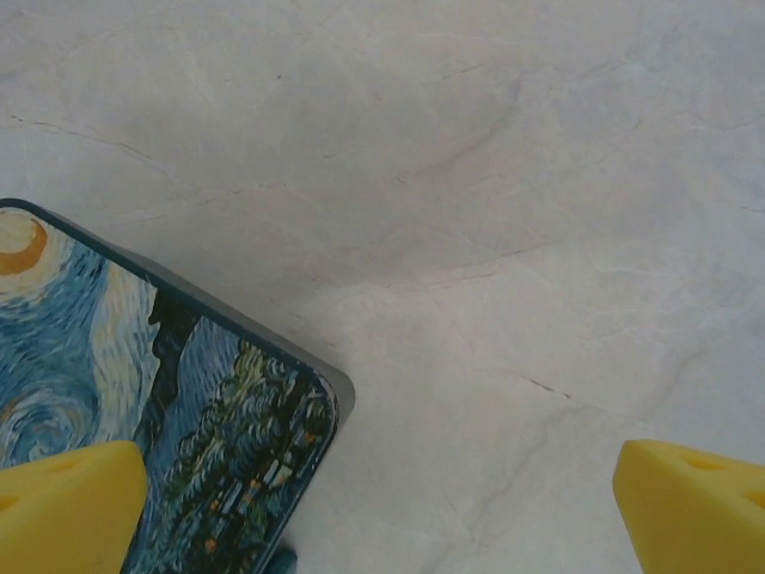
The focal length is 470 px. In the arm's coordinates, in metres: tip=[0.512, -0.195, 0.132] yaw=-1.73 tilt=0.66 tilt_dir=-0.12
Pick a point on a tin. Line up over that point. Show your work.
Tin: pixel (157, 395)
Where the gripper would land: (385, 424)
Offset right in the image: about -0.062 m
Offset up in the image: about 0.014 m
Image right, in the arm's axes = (cos(yaw), sin(yaw)) = (cos(-1.73), sin(-1.73)) = (-0.159, -0.987)
Image up, in the arm's axes = (-sin(yaw), cos(yaw)) = (0.987, -0.159)
Move = offset right * image right + offset up * image up = -0.062 * (-0.159, -0.987) + 0.014 * (0.987, -0.159) = (0.024, 0.059) m
New position = tip + move = (0.512, -0.195) + (0.024, 0.059) = (0.536, -0.136) m
Distance to move = sqrt(0.024^2 + 0.059^2) = 0.064 m
Lined up already (within 0.02 m)? 0.064 >= 0.02, so no
